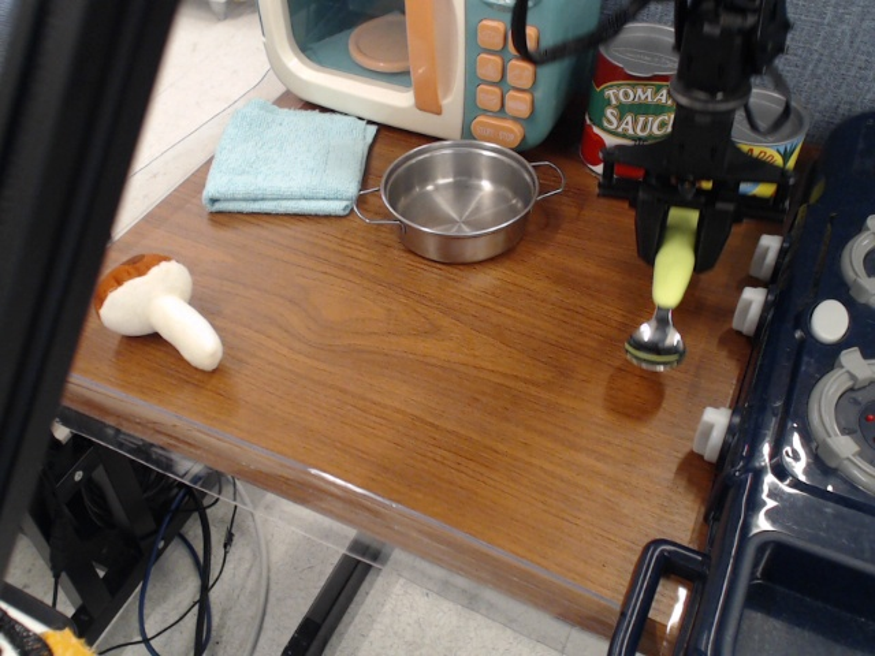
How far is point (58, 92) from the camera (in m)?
0.151
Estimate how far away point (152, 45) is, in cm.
16.1
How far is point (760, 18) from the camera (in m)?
0.374
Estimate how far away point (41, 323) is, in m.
0.169
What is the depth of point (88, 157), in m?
0.161
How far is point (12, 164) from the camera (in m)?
0.159
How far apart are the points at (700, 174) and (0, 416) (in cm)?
36.8
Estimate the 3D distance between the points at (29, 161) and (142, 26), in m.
0.033
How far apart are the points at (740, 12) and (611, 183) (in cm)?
11.0
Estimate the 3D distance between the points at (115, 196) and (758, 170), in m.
0.365
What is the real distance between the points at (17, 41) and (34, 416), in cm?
7.6
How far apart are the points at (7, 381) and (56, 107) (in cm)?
5.7
